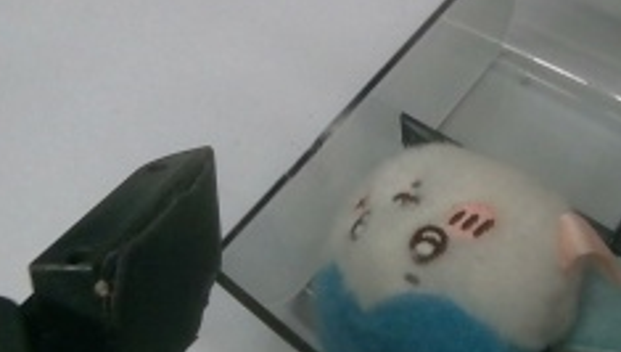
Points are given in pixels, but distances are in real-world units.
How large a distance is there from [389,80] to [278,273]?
0.171ft

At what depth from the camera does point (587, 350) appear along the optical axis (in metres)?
0.103

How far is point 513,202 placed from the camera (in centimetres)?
10.8

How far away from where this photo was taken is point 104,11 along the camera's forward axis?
23.5 centimetres

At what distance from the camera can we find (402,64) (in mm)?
134

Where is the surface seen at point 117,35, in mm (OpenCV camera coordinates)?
(-72, -53, 226)

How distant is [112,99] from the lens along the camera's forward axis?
0.209 m

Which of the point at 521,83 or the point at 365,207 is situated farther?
the point at 521,83

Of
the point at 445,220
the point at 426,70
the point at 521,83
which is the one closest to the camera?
the point at 445,220

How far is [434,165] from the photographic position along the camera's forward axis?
12.2 centimetres

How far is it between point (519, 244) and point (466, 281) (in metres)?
0.012

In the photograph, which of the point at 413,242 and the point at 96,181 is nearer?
the point at 413,242

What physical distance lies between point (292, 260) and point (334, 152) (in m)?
0.029

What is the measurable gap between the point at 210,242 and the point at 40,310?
2.9 cm

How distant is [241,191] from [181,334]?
97 mm

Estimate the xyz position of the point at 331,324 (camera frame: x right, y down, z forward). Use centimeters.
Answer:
(0.5, 3.0, 11.8)

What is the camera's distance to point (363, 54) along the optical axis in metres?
0.196

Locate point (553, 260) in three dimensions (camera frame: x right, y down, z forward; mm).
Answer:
(44, 16, 101)

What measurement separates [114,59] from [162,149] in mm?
50

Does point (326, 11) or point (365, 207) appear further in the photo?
point (326, 11)

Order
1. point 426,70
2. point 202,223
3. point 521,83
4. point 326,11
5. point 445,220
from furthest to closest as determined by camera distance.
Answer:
point 326,11
point 521,83
point 426,70
point 445,220
point 202,223

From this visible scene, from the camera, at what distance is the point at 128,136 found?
19.9 cm

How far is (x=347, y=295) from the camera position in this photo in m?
0.117
